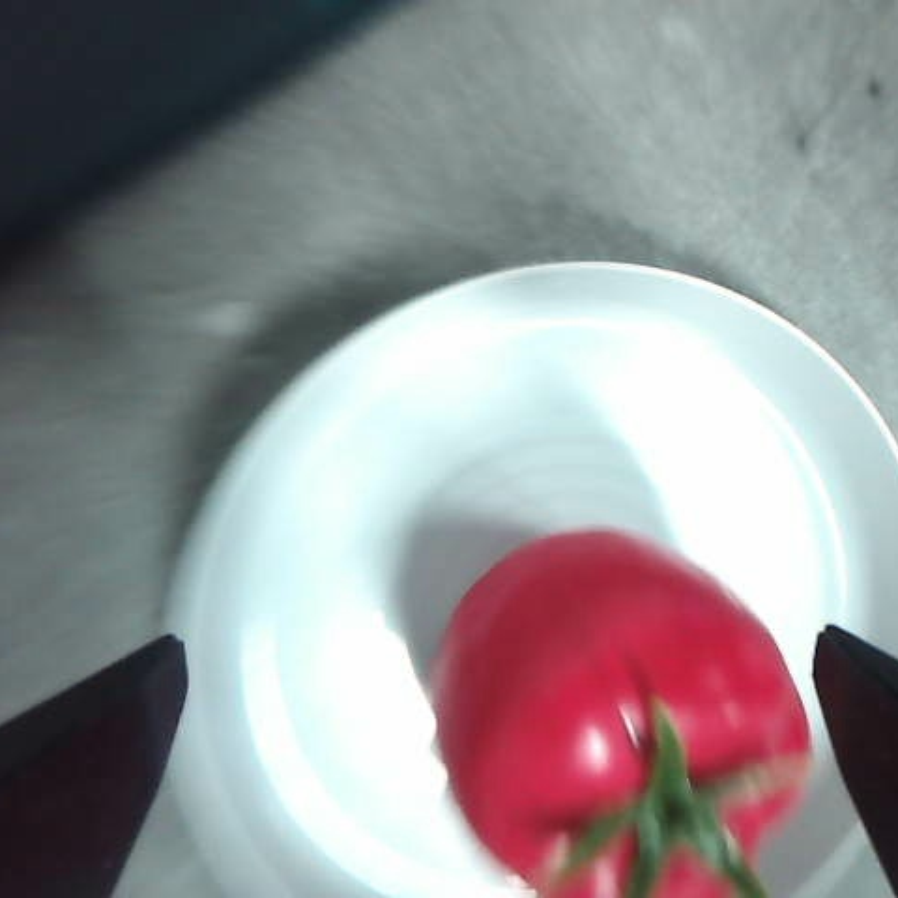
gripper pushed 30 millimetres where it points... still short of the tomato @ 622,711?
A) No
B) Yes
A
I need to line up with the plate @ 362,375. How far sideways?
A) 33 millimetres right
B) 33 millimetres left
B
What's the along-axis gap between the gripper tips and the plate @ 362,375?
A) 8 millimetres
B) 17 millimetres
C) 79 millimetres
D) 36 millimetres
C
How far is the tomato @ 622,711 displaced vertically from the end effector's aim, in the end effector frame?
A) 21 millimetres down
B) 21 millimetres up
A
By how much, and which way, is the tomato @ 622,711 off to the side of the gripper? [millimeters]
19 millimetres right.
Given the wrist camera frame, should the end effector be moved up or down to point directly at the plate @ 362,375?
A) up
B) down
A
